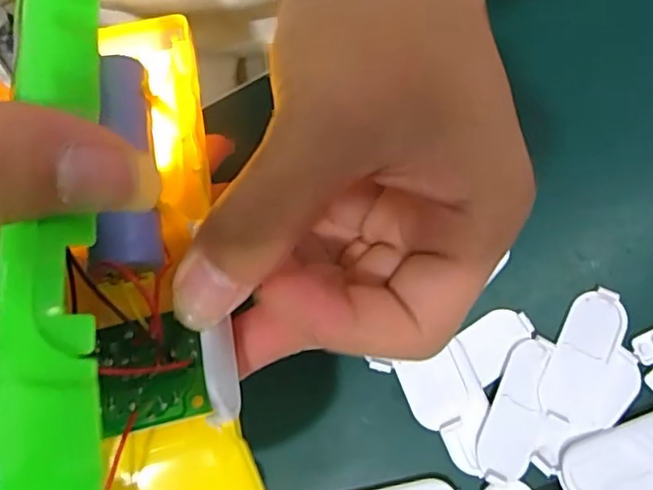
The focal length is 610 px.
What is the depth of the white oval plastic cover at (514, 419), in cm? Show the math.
Edge pixels: (541, 338), (489, 479)
Physical size ~ 5.2 cm
Size in the image = sqrt((541 - 489)**2 + (479 - 338)**2) = 150 px
Depth = focal length * physical size / size in the image = 610 * 5.2 / 150 = 21.1 cm
